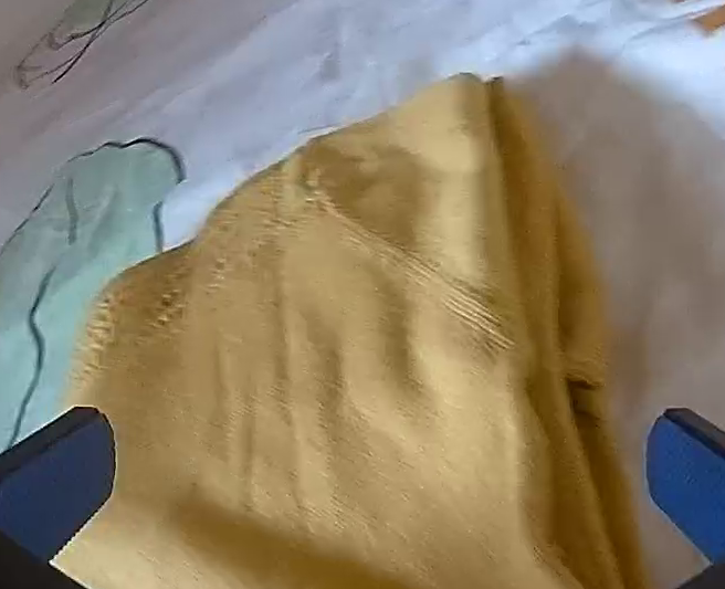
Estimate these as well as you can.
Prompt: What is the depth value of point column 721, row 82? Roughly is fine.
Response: 9 in.

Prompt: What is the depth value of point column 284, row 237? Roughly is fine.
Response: 11 in.

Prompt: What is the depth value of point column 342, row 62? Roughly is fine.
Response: 15 in.

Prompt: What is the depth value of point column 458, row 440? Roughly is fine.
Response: 8 in.

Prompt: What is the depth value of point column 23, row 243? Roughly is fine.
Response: 20 in.

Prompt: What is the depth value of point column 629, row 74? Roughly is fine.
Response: 11 in.

